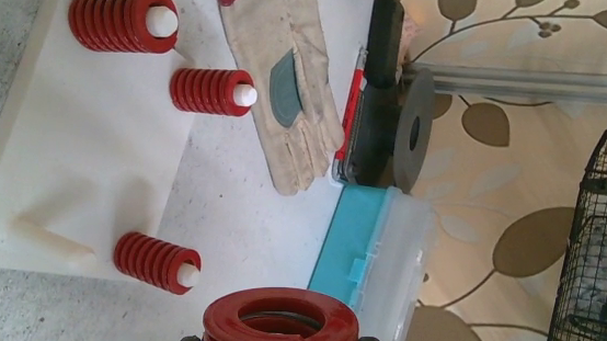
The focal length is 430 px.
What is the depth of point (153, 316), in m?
0.35
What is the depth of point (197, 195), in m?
0.37
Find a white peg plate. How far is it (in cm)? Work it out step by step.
Position in the image: (89, 152)
Endpoints: (2, 109), (176, 174)
Size in the image = sqrt((176 - 2)**2 + (174 - 109)**2) = 186 px
Actual size ~ 11.8 cm
Distance from the camera = focal length * actual size / size in the image = 430 * 11.8 / 186 = 27.3 cm
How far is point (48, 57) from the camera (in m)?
0.22
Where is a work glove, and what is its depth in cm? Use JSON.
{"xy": [286, 65], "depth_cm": 42.5}
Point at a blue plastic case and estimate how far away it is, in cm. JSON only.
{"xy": [368, 262], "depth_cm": 59.2}
